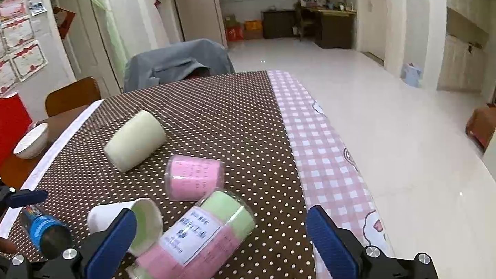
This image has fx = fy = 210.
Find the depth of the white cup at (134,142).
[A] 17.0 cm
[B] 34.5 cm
B

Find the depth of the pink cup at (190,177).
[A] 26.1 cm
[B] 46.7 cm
A

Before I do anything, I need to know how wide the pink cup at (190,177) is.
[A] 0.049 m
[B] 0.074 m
B

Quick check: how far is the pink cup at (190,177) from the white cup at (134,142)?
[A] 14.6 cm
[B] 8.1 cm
A

